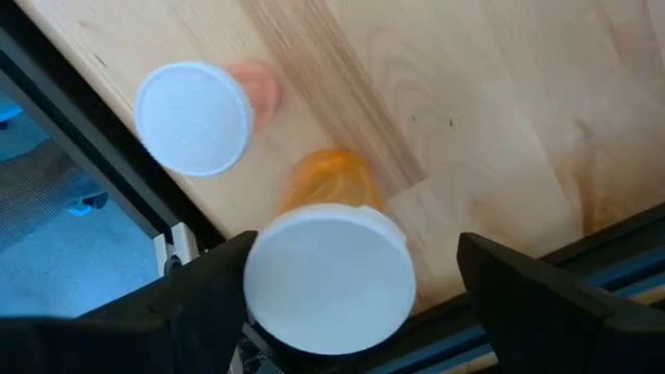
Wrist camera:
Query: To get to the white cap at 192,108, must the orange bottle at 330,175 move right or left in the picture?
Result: left
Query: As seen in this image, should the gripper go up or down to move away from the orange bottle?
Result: down
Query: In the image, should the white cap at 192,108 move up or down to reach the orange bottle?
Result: down
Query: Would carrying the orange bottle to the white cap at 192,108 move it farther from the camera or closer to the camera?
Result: closer
